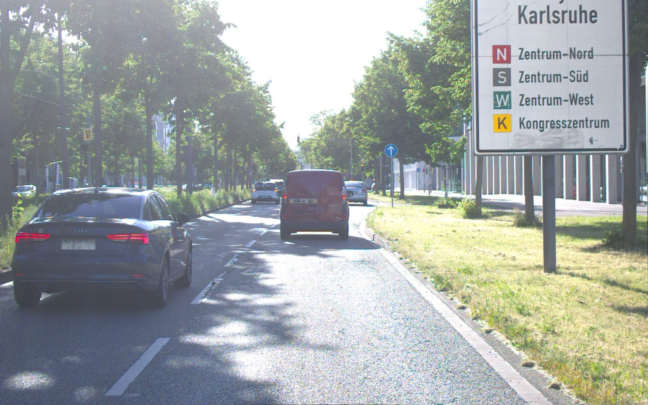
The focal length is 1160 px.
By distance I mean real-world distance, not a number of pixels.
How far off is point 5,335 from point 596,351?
5.73 m

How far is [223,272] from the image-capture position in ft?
63.6

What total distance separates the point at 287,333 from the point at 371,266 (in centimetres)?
904

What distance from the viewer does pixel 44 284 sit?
39.4 feet

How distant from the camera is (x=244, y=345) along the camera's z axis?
36.0ft

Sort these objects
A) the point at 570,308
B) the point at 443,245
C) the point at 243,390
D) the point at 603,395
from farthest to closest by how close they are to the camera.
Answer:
the point at 443,245 > the point at 570,308 > the point at 243,390 > the point at 603,395

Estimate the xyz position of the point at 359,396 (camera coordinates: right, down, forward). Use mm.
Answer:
(274, 1441, 8469)

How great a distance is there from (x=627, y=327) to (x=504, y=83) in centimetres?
664

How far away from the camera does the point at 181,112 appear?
166ft

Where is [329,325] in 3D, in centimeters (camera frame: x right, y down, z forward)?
(8, 137, 1252)

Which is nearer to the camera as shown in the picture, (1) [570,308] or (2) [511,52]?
(1) [570,308]

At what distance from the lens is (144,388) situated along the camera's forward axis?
28.6 feet

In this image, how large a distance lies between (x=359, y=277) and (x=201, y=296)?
3.75m

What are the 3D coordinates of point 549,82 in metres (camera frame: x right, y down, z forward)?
(3.47, -1.76, 17.61)

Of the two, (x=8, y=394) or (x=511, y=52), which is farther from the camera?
(x=511, y=52)

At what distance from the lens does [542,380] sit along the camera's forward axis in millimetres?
9019

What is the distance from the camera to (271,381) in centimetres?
906

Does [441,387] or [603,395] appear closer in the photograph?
[603,395]

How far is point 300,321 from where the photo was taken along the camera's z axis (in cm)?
1292

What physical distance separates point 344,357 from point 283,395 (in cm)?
181

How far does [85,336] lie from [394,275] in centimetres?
819

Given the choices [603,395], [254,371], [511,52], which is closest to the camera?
[603,395]

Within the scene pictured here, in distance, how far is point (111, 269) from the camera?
39.6 ft
